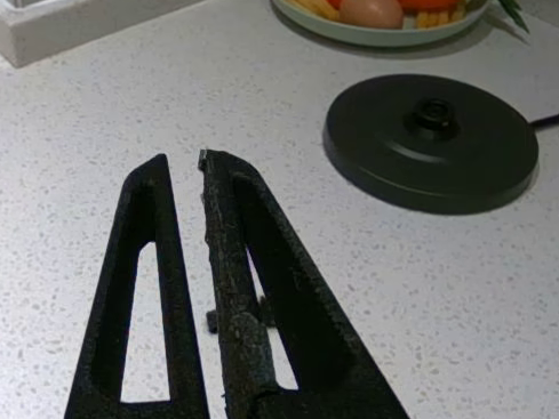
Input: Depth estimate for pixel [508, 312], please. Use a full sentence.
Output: The depth of pixel [508, 312] is 42.0 centimetres.
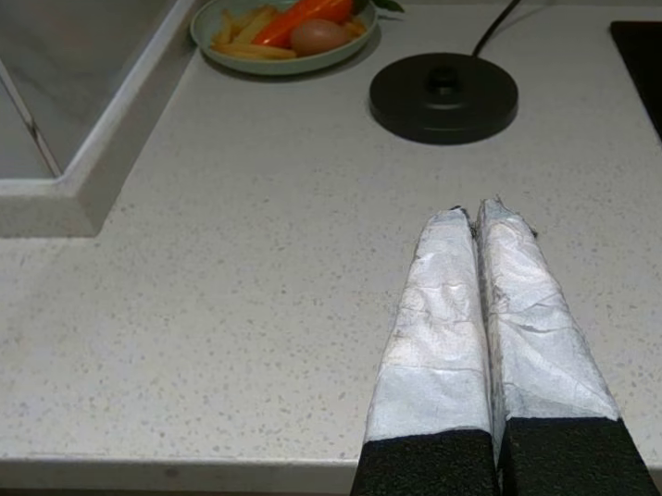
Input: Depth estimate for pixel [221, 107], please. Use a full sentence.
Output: The depth of pixel [221, 107] is 57.9 centimetres.
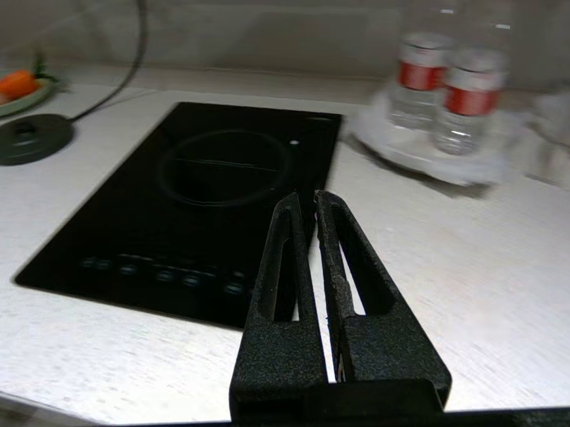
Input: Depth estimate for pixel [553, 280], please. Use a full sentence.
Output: The depth of pixel [553, 280] is 37.9 centimetres.
